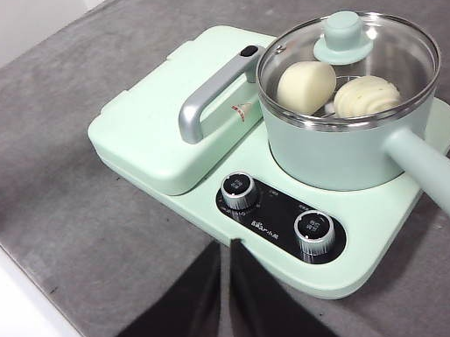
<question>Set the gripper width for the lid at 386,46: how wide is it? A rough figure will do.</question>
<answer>The lid at 386,46 measures 10 centimetres across.</answer>
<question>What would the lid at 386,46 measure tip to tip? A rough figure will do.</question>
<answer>Based on the photo, the length of the lid at 386,46 is estimated at 15 centimetres.</answer>
